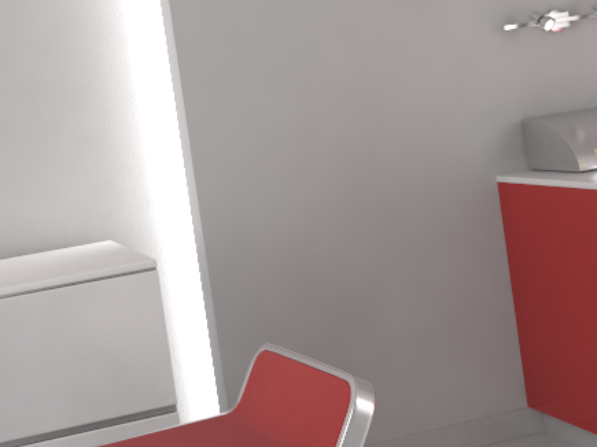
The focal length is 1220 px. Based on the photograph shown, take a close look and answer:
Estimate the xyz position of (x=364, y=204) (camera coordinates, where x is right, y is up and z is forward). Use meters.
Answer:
(0.21, 0.06, 3.99)

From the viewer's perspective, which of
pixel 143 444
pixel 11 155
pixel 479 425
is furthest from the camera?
pixel 479 425

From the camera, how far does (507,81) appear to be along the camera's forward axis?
414cm

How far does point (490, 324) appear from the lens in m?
4.18

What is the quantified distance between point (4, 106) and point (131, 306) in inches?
35.9

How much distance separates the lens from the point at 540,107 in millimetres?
4187

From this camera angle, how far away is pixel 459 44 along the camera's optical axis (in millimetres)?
4067

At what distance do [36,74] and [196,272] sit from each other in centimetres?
83

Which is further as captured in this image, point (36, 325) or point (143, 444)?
point (36, 325)

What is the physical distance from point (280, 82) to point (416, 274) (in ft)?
2.58

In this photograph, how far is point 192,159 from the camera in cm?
377

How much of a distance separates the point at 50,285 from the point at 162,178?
2.85ft

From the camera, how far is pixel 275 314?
390 cm

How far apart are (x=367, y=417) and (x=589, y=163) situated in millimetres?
2231

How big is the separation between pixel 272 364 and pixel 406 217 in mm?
1948

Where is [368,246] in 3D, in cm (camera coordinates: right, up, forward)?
(23, -7, 400)

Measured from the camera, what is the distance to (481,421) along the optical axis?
13.7ft

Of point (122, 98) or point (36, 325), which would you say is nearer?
point (36, 325)

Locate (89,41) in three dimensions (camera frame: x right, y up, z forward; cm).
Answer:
(-67, 58, 384)

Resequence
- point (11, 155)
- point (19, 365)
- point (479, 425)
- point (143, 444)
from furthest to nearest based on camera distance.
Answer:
point (479, 425), point (11, 155), point (19, 365), point (143, 444)

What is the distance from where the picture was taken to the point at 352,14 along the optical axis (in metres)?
3.92

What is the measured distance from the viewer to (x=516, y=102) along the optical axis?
13.6 ft

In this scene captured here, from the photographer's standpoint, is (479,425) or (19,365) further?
(479,425)
